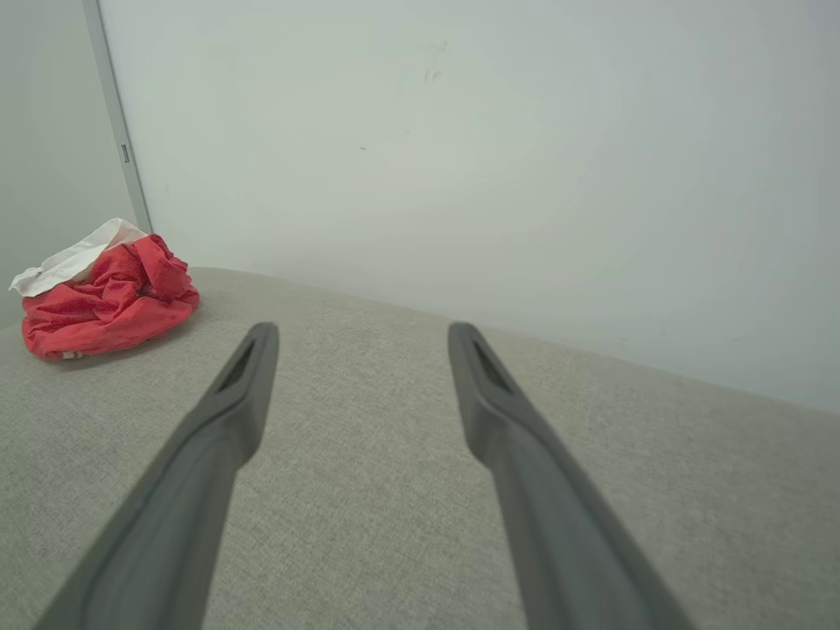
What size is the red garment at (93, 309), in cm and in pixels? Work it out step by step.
Real size ~ 16.7 cm
Endpoints: (25, 340), (187, 269)
Size in pixels = sqrt((187 - 25)**2 + (340 - 269)**2) = 177 px
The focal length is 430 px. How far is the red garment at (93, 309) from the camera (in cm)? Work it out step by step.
Depth = focal length * real size / size in pixels = 430 * 16.7 / 177 = 40.6 cm
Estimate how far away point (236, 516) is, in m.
0.243
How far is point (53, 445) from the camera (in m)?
0.302
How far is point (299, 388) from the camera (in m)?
0.346
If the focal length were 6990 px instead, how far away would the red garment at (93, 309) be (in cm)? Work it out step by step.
Depth = focal length * real size / size in pixels = 6990 * 16.7 / 177 = 659.5 cm
